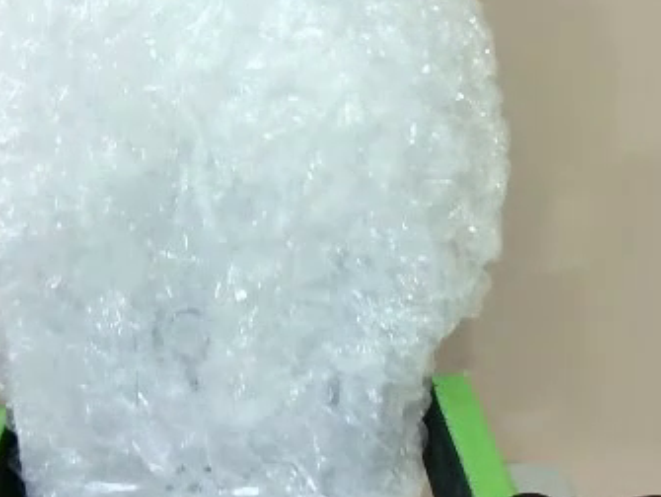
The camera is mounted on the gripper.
(1) Checking: how far is the bubble-wrapped clock at (212, 215) from my camera right now?
Solution: 10.3 cm.
(2) From the camera's point of view, is the point at (417, 148) more than 5.5 cm away? True or false?
Solution: true
(3) Need to know how much deeper the point at (525, 28) is than the point at (81, 486).
Solution: The point at (525, 28) sits 5.8 cm further back.
(4) Tell me how far into the scene the point at (123, 42) sits, measured from the camera.
Solution: Looks like 9.6 cm.
(5) Tell me if the point at (448, 407) is nearer to the camera than 6 cm. True or false?
Solution: false
(6) Give the depth of the point at (294, 399) relative to the camera.
Solution: Depth: 11.6 cm.
(7) Please tell me the depth of the point at (304, 261) as seen from the camera.
Solution: Around 10.9 cm.
